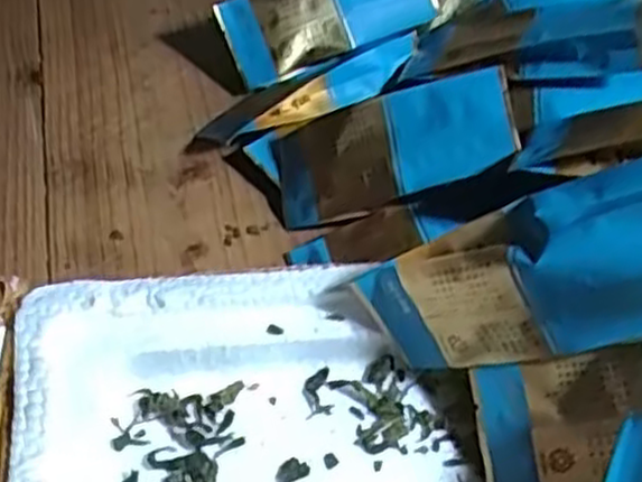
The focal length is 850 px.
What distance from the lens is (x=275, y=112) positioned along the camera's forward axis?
47.8cm

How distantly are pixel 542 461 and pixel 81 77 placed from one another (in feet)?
1.224

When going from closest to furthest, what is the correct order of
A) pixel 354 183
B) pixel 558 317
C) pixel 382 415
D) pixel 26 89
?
1. pixel 558 317
2. pixel 382 415
3. pixel 354 183
4. pixel 26 89

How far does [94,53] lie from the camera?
56.5 centimetres

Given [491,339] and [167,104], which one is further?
[167,104]

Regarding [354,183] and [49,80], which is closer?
[354,183]

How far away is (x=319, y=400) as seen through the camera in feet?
1.197

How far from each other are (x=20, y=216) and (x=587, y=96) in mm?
300

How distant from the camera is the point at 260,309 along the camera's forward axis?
1.198ft

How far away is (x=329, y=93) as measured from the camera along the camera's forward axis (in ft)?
1.600

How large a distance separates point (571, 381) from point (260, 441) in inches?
5.01

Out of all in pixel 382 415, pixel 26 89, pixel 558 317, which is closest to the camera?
pixel 558 317

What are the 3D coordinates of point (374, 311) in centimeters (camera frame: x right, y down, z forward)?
(2.3, 3.0, 36.9)

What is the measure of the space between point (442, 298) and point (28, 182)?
245mm

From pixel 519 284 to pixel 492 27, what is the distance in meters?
0.213

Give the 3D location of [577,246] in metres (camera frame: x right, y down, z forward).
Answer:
(0.093, 0.002, 0.308)

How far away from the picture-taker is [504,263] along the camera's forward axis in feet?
1.063

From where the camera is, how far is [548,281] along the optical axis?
315 millimetres

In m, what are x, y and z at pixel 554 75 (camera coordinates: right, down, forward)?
(0.122, -0.087, 0.446)

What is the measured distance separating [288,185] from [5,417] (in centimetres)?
20.6

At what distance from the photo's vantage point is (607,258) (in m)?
0.303

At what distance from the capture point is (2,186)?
0.455 metres

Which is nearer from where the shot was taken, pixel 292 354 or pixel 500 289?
pixel 500 289
